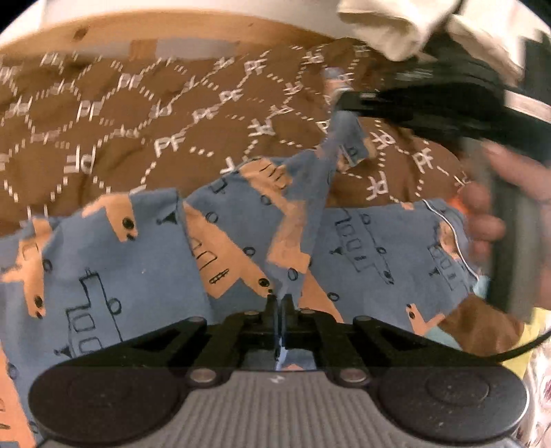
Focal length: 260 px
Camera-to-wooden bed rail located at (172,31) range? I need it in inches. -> Approximately 10.8 inches.
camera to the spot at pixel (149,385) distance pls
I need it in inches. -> Approximately 2.0 inches.
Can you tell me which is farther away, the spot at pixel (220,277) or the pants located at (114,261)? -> The spot at pixel (220,277).
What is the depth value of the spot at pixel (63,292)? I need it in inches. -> Approximately 4.8 inches.
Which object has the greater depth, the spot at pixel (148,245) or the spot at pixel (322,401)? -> The spot at pixel (148,245).
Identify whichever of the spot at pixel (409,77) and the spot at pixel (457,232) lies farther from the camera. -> The spot at pixel (457,232).
